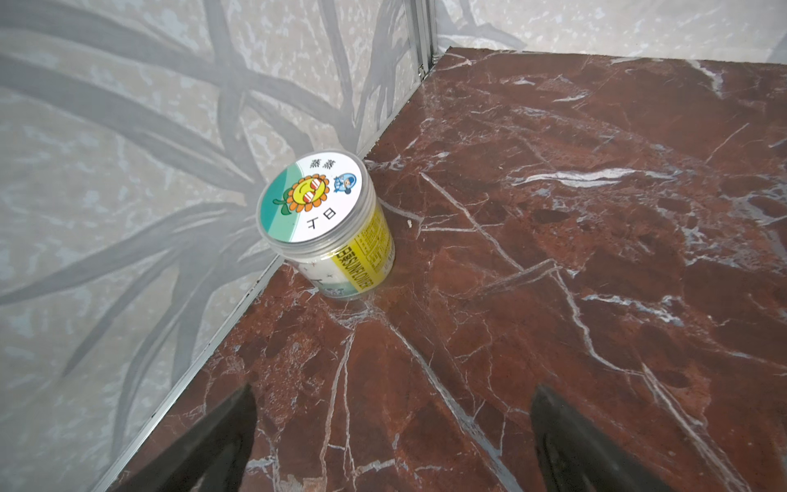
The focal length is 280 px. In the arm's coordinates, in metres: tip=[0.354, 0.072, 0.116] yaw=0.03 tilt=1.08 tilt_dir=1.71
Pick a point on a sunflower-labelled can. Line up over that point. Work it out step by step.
Sunflower-labelled can: at (321, 219)
Spot straight below the gripper: (425, 423)
Error right in the image ≈ -0.050 m
Error up in the image ≈ 0.099 m
Image right, in the arm's axes = (cos(yaw), sin(yaw)) = (cos(0.03), sin(0.03)) = (1.000, 0.030)
Image up, in the arm's axes = (-sin(yaw), cos(yaw)) = (-0.030, 1.000)
Move = error right × image right + error up × image up = -0.050 × (1.000, 0.030) + 0.099 × (-0.030, 1.000) = (-0.053, 0.098) m
Goal = tip + move = (0.354, 0.072) + (-0.053, 0.098) = (0.301, 0.170) m
Distance to move = √((-0.053)² + 0.098²) = 0.111 m
Lined up before moving (within 0.02 m)? 0.111 ≥ 0.02, so no
